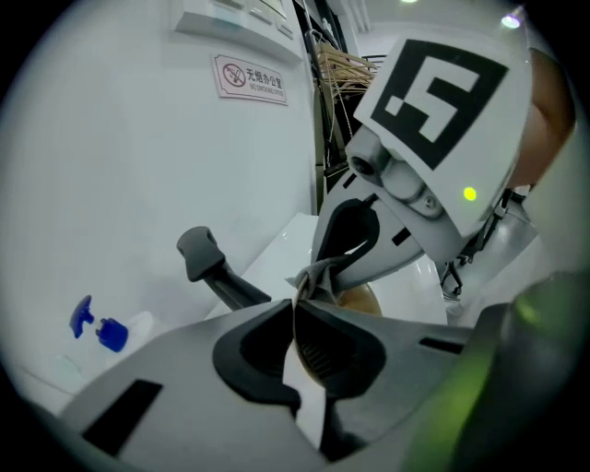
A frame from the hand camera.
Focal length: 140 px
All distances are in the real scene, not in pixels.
Straight-line distance, point [289, 274] to point [395, 202]: 264 mm.
The range from the camera to point [289, 274] is 303 mm.
From the lens, point [281, 247] is about 368 mm away.
The distance from point [250, 298] to point [281, 247] is 242 mm.
